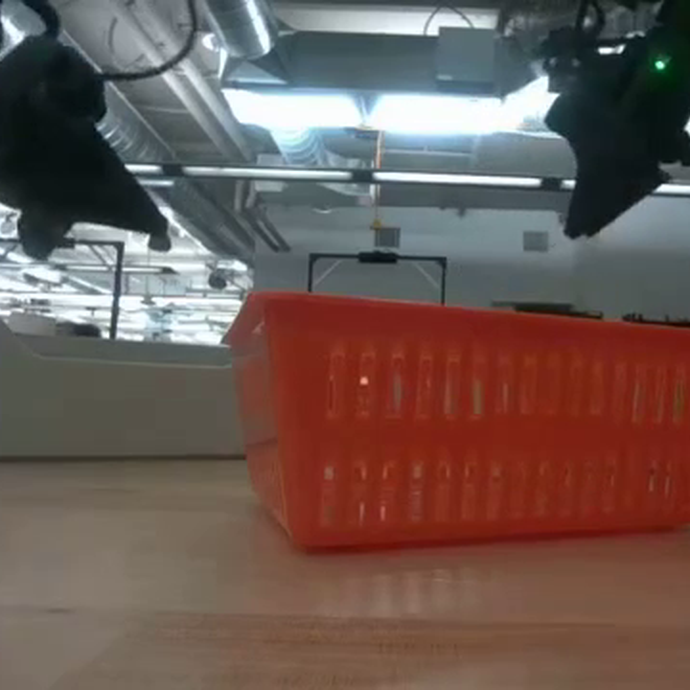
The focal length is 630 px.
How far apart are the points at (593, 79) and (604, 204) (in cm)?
8.8
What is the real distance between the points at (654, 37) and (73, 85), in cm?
39.7
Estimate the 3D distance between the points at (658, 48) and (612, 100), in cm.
4.2
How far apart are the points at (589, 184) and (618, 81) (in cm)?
7.2
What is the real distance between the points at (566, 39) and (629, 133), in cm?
10.6
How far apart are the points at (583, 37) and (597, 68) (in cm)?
2.4
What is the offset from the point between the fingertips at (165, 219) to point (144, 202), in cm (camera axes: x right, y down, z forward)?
-0.9, -0.9, -1.3
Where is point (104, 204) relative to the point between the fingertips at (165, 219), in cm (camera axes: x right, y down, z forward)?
-2.8, -0.4, -2.8
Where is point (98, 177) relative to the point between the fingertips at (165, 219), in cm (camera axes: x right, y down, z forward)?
-3.3, -2.3, -2.6
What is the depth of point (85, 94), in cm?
44.7
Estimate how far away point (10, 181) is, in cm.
41.2
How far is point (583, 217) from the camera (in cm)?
47.6
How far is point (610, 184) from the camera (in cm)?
44.9
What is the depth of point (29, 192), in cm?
41.8
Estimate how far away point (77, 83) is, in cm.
43.1
